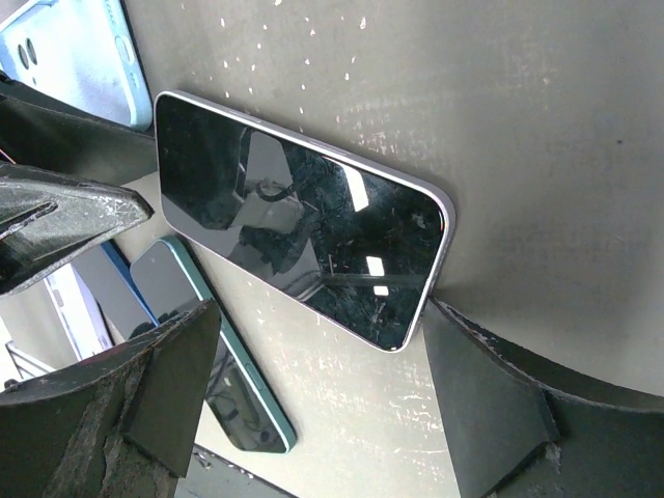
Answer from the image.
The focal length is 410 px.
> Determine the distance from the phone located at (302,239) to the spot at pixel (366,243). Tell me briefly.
3.1 cm or so.
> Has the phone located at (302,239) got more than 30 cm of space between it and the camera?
no
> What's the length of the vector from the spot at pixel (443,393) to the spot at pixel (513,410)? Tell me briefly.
Roughly 4.8 cm in a straight line.
